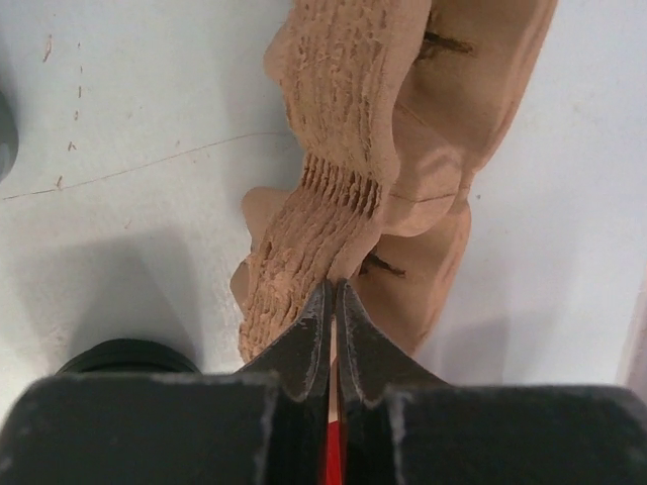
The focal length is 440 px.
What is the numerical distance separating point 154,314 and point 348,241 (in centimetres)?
16.8

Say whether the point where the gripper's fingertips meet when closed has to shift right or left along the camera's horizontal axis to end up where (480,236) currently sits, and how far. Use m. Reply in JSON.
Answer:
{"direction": "right", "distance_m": 0.099}

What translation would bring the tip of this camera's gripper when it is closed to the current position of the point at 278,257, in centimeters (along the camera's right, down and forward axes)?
(-2.0, -1.1, 1.6)

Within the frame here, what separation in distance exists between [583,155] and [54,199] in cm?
30.3

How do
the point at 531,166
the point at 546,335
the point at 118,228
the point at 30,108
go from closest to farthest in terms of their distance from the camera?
the point at 30,108, the point at 118,228, the point at 531,166, the point at 546,335

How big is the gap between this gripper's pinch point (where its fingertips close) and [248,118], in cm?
11.4

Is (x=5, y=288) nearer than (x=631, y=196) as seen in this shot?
Yes

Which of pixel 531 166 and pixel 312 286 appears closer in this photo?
pixel 312 286

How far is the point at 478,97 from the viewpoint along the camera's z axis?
0.611 ft

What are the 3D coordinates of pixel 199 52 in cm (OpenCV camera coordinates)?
(-5.7, -8.8, 20.2)

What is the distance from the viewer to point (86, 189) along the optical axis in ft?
0.731

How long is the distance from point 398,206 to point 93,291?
7.39 inches

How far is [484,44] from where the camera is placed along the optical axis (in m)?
0.178

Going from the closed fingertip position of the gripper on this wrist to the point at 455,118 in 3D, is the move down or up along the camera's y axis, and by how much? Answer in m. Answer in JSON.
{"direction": "up", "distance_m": 0.072}

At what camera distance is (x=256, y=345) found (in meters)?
0.182

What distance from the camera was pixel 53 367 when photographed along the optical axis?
26.8cm

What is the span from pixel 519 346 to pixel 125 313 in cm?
28.4

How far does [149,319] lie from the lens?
0.264 metres

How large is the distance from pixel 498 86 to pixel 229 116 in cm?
12.6

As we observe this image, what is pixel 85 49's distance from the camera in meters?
0.194

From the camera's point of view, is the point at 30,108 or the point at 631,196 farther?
the point at 631,196

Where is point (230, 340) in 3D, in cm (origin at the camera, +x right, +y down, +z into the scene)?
(-5.9, 6.3, 28.3)

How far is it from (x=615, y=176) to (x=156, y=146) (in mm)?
280

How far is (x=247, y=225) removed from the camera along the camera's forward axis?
9.73 inches

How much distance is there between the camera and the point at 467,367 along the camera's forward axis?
33.7cm

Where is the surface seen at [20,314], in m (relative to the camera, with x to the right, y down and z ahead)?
(-0.170, 0.041, 0.248)

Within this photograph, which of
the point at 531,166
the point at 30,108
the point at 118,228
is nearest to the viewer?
the point at 30,108
